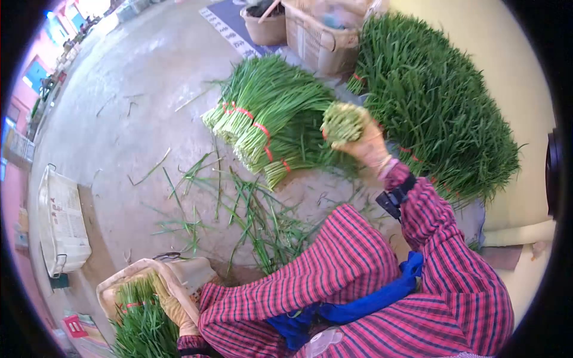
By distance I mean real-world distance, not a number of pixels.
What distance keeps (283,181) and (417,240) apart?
1.832 feet

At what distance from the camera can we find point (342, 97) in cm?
79.3

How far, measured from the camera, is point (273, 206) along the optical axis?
2.358 feet

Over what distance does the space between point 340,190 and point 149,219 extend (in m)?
0.964

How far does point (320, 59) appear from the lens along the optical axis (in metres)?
0.772

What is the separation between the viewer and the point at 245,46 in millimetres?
967

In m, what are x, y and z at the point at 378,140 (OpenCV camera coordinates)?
(0.208, -0.072, 0.346)

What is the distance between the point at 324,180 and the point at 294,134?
22.8 centimetres

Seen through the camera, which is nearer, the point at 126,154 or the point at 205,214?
the point at 205,214

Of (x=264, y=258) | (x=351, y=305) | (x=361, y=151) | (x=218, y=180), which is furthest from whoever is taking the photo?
(x=218, y=180)

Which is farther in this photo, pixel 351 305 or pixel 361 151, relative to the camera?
pixel 361 151

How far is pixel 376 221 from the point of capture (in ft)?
2.322

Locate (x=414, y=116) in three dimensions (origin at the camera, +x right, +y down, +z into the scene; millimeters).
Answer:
(496, -216, 524)

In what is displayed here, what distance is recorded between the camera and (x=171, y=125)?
835 mm

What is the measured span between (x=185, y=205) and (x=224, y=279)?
366 mm

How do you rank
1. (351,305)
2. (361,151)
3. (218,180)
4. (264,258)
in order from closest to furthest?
(351,305) → (361,151) → (264,258) → (218,180)

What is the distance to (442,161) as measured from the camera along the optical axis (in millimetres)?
549

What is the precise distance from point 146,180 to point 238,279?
2.237 feet

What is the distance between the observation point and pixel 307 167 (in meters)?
0.737

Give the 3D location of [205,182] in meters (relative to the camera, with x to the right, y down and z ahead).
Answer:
(-0.329, 0.031, 0.757)

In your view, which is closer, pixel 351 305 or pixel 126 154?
pixel 351 305

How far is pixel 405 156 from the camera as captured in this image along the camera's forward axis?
721mm

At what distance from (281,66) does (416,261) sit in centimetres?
81.8
